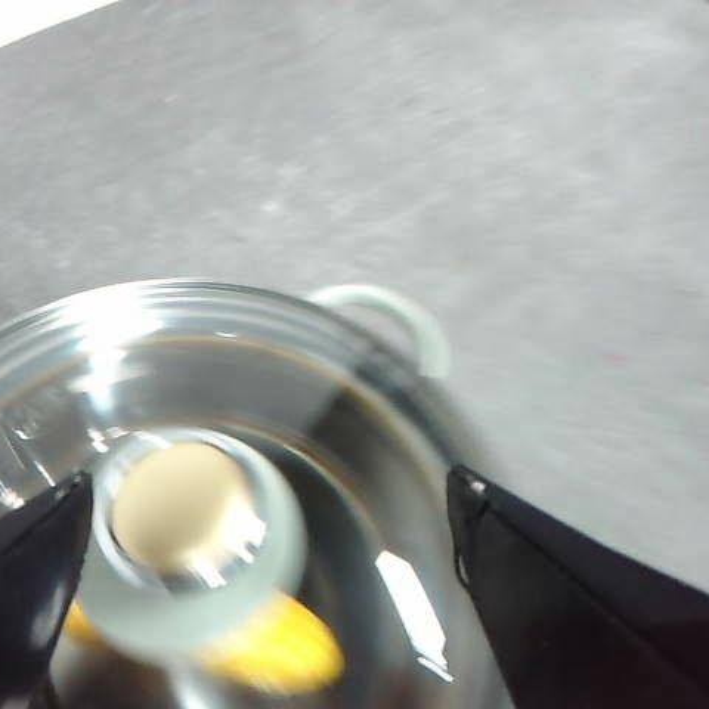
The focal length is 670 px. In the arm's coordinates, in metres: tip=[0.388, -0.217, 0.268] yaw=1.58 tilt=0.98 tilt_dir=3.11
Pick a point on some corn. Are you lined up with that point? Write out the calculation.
Corn: pixel (282, 650)
Spot straight below the gripper: (255, 605)
Gap right in the picture ≈ 0.014 m
Gap up in the picture ≈ 0.006 m (as if seen from straight overhead; perspective puts the point's pixel below the landing spot)
Picture right, in the arm's axes = (cos(yaw), sin(yaw)) = (cos(1.58), sin(1.58)) = (-0.009, 1.000)
Picture up, in the arm's axes = (-sin(yaw), cos(yaw)) = (-1.000, -0.009)
Move = gap right * picture right + gap up * picture up = 0.014 * (-0.009, 1.000) + 0.006 * (-1.000, -0.009) = (-0.006, 0.014) m
Goal = tip + move = (0.388, -0.217) + (-0.006, 0.014) = (0.382, -0.203) m
Length of the move = sqrt((-0.006)^2 + 0.014^2) = 0.015 m
Lined up (within 0.02 m)? 0.015 < 0.02, so yes
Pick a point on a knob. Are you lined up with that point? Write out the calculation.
Knob: pixel (188, 539)
Spot straight below the gripper: (255, 605)
Gap right in the picture ≈ -0.020 m
Gap up in the picture ≈ 0.011 m
Picture right, in the arm's axes = (cos(yaw), sin(yaw)) = (cos(1.58), sin(1.58)) = (-0.009, 1.000)
Picture up, in the arm's axes = (-sin(yaw), cos(yaw)) = (-1.000, -0.009)
Move = gap right * picture right + gap up * picture up = -0.020 * (-0.009, 1.000) + 0.011 * (-1.000, -0.009) = (-0.011, -0.020) m
Goal = tip + move = (0.388, -0.217) + (-0.011, -0.020) = (0.377, -0.237) m
Length of the move = sqrt((-0.011)^2 + (-0.020)^2) = 0.023 m
Lined up (within 0.02 m)? 0.023 >= 0.02, so no
